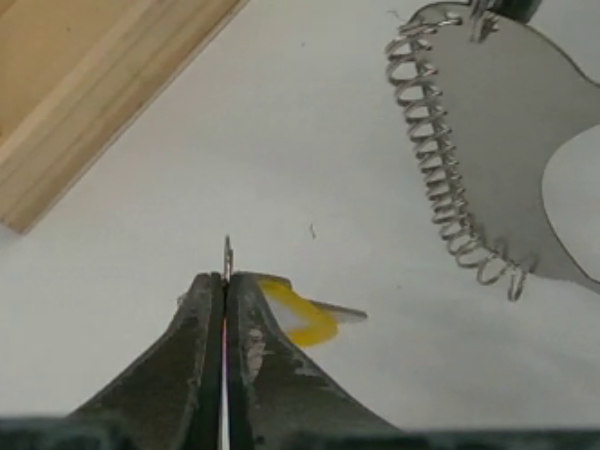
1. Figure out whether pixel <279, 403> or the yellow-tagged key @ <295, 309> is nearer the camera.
The closer one is pixel <279, 403>.
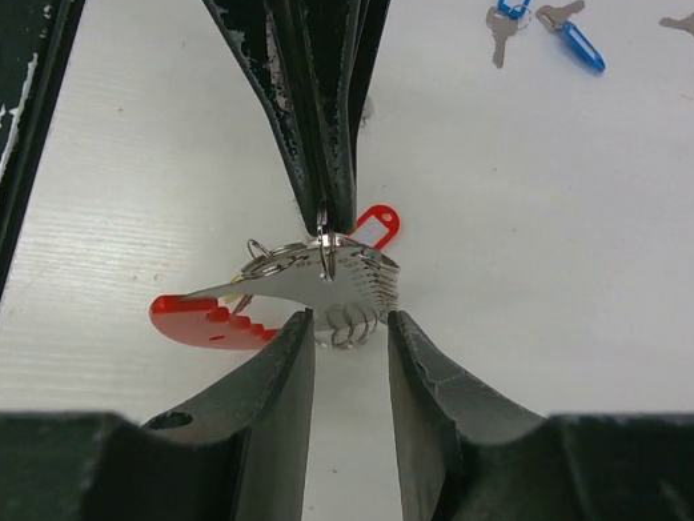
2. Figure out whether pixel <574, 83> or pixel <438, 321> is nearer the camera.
The closer one is pixel <438, 321>.
